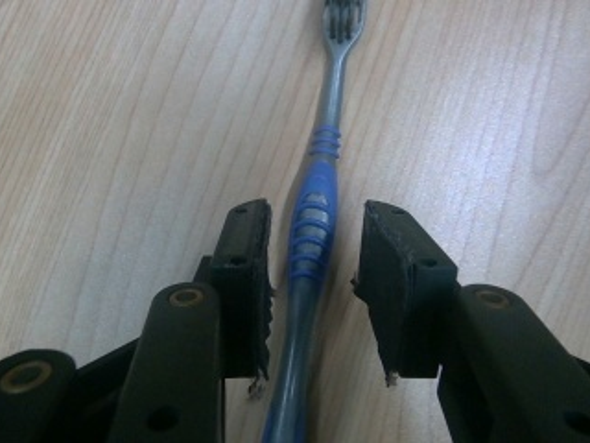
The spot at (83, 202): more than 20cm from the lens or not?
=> No.
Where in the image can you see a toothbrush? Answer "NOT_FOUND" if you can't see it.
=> (321, 185)
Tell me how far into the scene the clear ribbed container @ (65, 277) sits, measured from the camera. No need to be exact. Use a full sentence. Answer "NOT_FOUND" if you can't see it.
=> NOT_FOUND
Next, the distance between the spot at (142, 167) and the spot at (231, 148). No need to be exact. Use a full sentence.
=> The distance from the spot at (142, 167) to the spot at (231, 148) is 3cm.
